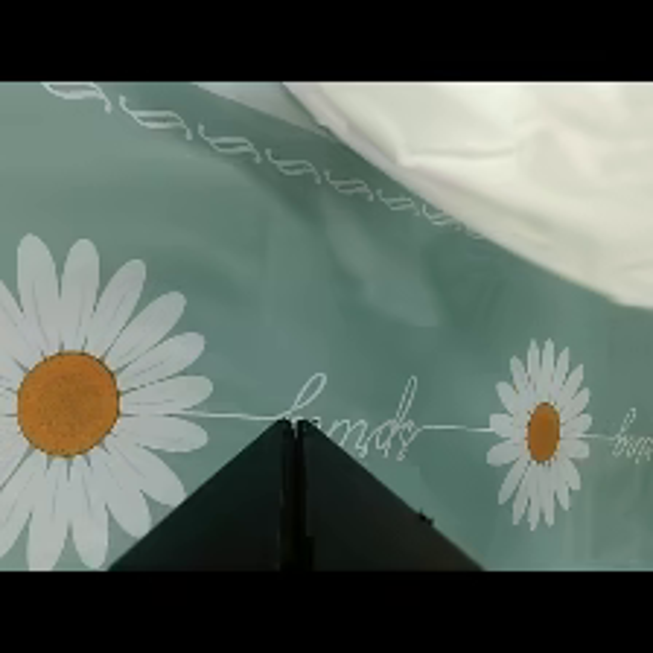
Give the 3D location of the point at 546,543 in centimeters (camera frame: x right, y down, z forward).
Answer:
(15.6, 13.3, 45.0)

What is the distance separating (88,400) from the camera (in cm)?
25.6

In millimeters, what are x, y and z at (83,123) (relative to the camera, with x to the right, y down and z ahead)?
(-81, -78, 255)

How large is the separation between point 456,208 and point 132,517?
240 millimetres

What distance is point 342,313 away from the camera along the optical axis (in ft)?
1.105

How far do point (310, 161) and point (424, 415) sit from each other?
14.6 centimetres

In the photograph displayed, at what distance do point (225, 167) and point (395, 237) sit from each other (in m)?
0.105

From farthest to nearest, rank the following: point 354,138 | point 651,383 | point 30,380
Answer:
point 651,383, point 354,138, point 30,380

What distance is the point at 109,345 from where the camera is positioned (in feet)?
0.858

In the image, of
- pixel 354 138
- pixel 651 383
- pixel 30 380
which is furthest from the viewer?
pixel 651 383

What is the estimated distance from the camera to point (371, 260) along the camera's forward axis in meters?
0.350

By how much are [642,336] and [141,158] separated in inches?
16.44

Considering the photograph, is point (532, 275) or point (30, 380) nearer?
point (30, 380)

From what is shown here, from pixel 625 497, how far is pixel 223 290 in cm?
37.6

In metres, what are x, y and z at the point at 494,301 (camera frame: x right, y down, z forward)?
(0.112, -0.021, 0.413)

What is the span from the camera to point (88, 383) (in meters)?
0.256

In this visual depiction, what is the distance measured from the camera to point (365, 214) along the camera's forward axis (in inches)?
13.66

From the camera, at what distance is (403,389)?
1.192 feet

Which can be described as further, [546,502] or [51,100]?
[546,502]

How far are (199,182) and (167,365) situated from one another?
7.6 centimetres

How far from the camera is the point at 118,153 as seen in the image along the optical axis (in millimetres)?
264

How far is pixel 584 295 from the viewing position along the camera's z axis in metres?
0.478

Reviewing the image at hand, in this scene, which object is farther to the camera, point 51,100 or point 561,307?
point 561,307
